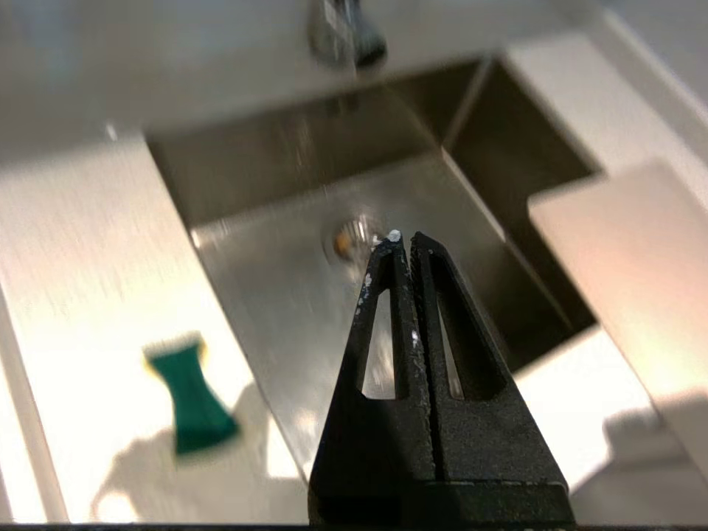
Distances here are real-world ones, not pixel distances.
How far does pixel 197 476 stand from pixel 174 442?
0.029 m

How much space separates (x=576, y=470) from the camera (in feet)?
1.345

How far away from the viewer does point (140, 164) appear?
46.3 centimetres

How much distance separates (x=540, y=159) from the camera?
69.6cm

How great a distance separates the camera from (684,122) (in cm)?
65.7

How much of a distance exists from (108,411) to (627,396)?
0.460 metres

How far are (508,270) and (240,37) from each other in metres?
0.501

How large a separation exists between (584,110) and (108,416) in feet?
2.234

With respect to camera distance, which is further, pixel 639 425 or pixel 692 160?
pixel 692 160

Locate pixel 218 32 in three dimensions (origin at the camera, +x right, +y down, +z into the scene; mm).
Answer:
(-162, -278, 583)

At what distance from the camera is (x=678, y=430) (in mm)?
454

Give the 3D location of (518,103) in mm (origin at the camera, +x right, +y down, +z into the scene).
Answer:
(241, -237, 703)

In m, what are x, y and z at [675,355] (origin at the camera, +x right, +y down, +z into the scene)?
(0.337, 0.095, 0.494)

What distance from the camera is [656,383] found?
47.4cm

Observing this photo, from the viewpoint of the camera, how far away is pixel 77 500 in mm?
312

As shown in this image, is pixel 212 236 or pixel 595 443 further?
pixel 212 236

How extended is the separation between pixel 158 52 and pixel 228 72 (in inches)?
3.16

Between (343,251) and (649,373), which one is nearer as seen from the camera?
(649,373)

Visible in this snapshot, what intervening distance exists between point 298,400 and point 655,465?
15.40 inches

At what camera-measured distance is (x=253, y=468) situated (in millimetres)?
348

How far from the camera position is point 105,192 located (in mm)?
435
